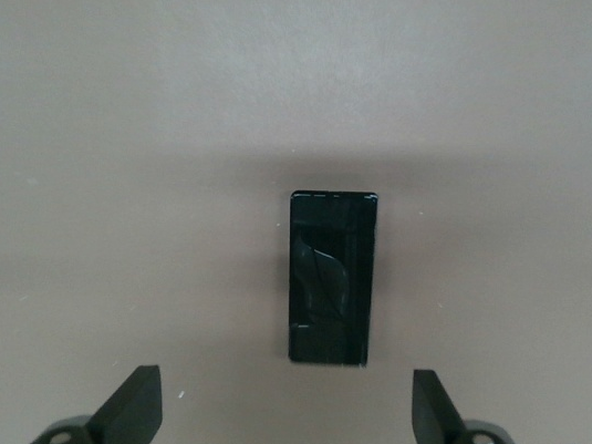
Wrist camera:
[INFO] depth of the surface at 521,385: 0.387 meters
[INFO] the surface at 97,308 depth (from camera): 0.396 meters
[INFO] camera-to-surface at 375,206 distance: 0.341 meters
